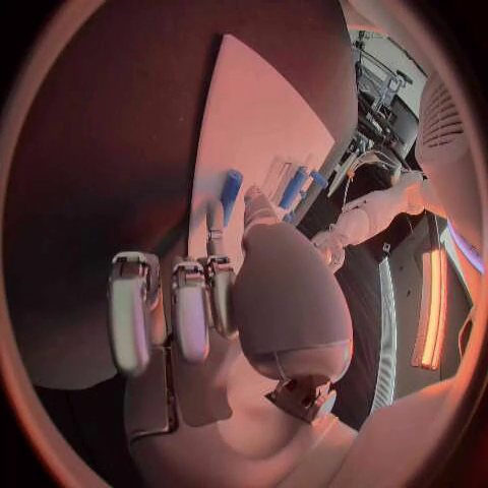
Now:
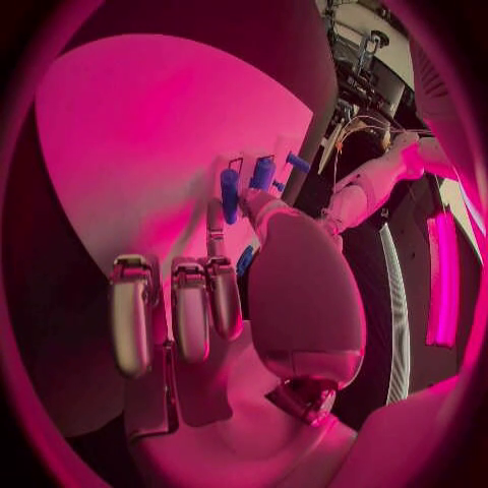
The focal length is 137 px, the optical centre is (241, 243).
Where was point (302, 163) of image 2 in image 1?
[321, 179]
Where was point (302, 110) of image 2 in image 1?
[327, 137]
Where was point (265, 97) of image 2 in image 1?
[309, 124]
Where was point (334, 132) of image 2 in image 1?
[348, 161]
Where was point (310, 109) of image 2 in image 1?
[333, 137]
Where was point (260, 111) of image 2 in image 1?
[304, 133]
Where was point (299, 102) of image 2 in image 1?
[327, 131]
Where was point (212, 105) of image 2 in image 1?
[284, 122]
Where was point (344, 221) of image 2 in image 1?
[348, 237]
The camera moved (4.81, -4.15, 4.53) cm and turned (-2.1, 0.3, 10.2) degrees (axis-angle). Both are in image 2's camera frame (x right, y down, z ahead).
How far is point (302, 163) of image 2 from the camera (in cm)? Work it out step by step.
In image 1: (321, 179)
Lens distortion: too large to triangulate
Depth by eye: about 21.9 cm
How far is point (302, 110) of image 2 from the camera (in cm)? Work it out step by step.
In image 1: (327, 137)
Lens distortion: too large to triangulate
Depth by eye: about 19.1 cm
